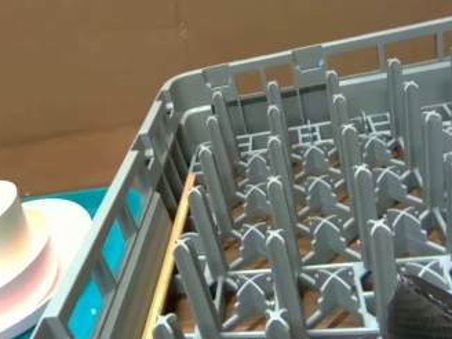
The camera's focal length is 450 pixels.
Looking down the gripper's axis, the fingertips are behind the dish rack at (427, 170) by 21.1 centimeters.
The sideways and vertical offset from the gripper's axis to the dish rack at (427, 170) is 18.2 centimeters to the right and 8.7 centimeters down.
